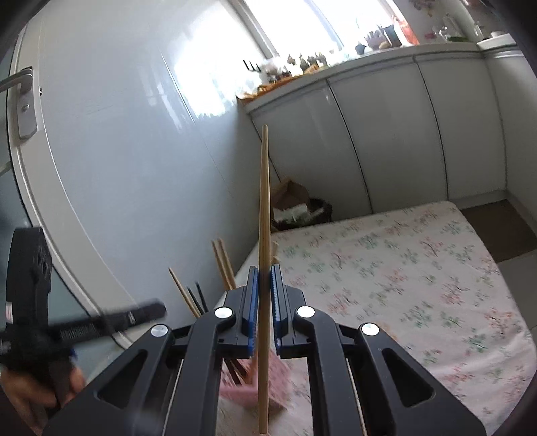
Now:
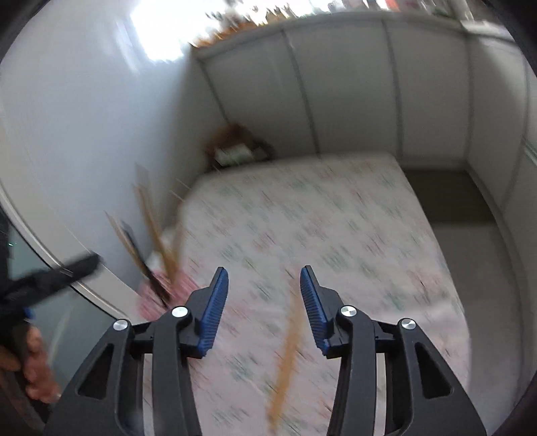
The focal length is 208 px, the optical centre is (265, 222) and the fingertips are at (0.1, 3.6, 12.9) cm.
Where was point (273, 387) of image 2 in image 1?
out of view
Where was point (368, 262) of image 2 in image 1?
[449, 312]
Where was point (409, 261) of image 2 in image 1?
[485, 304]
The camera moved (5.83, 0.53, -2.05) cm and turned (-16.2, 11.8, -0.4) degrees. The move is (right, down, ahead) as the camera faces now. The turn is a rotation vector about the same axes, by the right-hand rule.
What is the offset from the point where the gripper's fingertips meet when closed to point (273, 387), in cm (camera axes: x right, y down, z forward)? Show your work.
In image 1: out of view, so can't triangulate
Depth by eye: about 20.1 cm
Right of the camera: about 1.0 cm
Down from the camera: about 20.9 cm
Offset = (right, down, depth) - fingertips = (1.0, 20.9, 20.1) - (0.1, 3.6, 12.9) = (0.9, 17.3, 7.2) cm
If I closed now, would that point be between the fingertips? no
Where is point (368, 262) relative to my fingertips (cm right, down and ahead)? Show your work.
In image 1: (449, 312)
Lens distortion: too large to triangulate
Depth by eye: about 28.7 cm
Right of the camera: about 16.0 cm
Down from the camera: about 6.1 cm
Offset = (right, down, depth) - fingertips = (16.0, 6.1, 28.7) - (0.1, 3.6, 12.9) = (15.9, 2.5, 15.8) cm
If I closed now, would that point be between the fingertips? no
